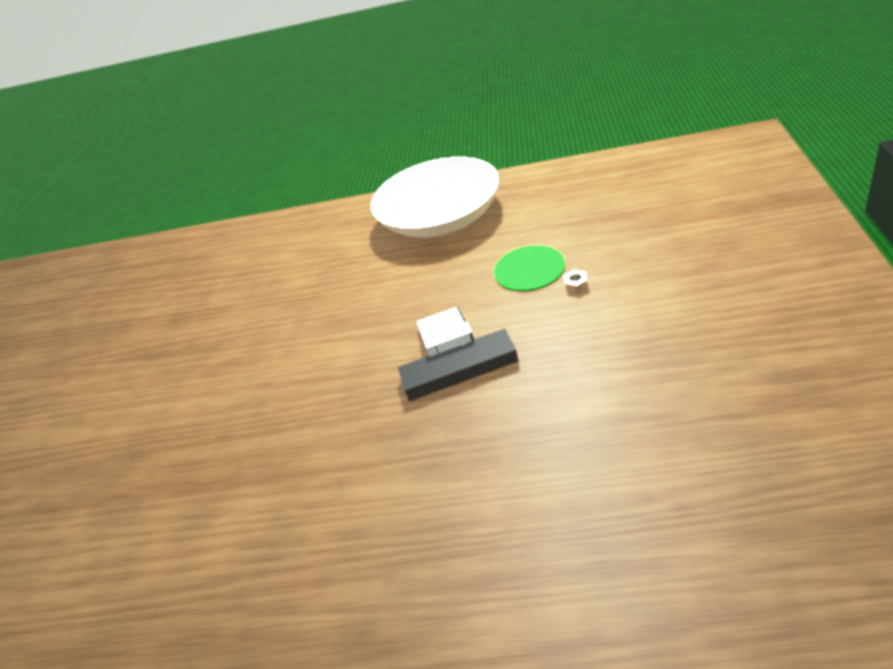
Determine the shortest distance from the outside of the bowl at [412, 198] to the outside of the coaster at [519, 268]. 3 inches
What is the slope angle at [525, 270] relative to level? 0°
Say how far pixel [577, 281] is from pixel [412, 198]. 14 inches
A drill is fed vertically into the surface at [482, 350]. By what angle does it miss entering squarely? 0°
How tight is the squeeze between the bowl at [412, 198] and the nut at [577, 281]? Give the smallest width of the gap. 7 inches
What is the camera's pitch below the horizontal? 40°
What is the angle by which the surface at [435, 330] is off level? 15°
